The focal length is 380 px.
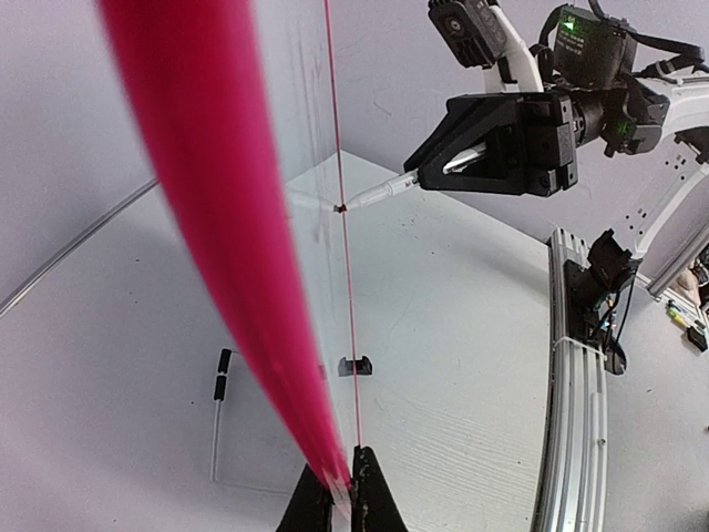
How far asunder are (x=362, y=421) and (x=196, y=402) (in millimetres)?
178

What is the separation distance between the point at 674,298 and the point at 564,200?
38.6cm

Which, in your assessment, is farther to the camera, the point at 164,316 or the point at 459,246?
the point at 459,246

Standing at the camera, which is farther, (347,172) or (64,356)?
(347,172)

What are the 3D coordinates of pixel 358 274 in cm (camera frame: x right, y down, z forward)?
(1.8, 2.1, 52.1)

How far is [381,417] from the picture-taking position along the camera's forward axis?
39.1 cm

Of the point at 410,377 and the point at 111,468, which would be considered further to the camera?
the point at 410,377

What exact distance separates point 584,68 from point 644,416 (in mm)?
538

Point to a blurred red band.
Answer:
[238, 277]

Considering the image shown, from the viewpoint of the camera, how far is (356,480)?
7.0 centimetres

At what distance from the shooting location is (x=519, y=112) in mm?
210

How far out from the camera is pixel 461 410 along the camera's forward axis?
0.41m

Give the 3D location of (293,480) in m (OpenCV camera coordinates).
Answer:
(-0.051, 0.216, 0.323)

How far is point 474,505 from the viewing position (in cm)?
33.6

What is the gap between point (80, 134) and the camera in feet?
1.39

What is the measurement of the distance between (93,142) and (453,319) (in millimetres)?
582

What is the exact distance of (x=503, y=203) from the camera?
0.71 meters

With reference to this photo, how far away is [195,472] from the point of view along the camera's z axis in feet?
1.00
